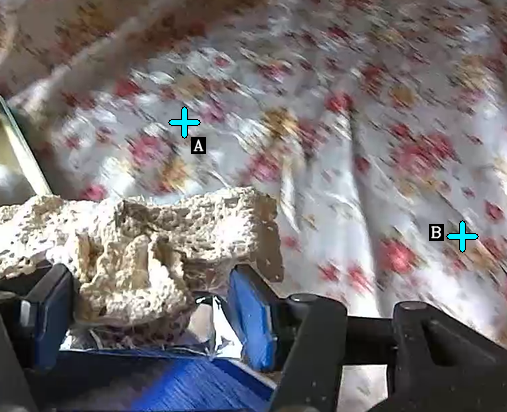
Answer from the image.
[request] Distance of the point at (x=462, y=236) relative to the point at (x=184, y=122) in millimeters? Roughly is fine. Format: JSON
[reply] {"result_mm": 226}
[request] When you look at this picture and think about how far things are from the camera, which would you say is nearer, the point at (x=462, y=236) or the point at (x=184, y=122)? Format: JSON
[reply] {"result": "point at (x=462, y=236)"}
